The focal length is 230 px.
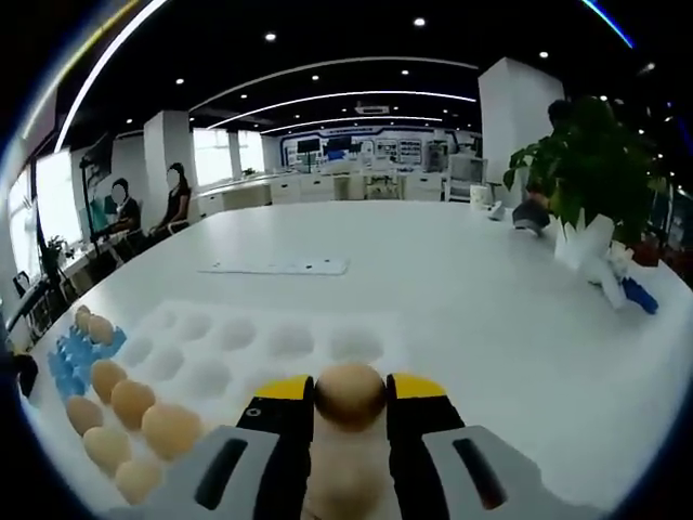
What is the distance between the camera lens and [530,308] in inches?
9.09

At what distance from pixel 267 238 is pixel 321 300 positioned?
318 mm

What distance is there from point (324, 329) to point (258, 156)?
22.806 feet

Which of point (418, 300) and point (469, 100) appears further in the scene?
point (469, 100)

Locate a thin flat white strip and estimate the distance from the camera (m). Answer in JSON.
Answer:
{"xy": [275, 265], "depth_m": 0.387}

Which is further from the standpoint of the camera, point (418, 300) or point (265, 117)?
point (265, 117)

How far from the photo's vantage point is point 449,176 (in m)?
2.317

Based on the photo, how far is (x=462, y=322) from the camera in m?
0.230

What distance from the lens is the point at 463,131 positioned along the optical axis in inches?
203.14

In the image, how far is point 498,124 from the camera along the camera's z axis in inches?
89.15

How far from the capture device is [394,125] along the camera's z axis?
5413 mm

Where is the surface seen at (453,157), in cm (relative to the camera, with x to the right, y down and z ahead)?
(123.5, -132.9, 230.7)

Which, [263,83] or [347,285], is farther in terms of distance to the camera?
[263,83]

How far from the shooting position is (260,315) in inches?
8.25

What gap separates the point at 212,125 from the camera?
423.0 cm

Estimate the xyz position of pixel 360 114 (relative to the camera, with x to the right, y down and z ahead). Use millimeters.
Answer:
(284, -4308, 5336)

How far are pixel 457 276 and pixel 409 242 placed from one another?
16.1cm

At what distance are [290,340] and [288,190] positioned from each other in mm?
2693

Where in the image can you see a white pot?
[582,243]
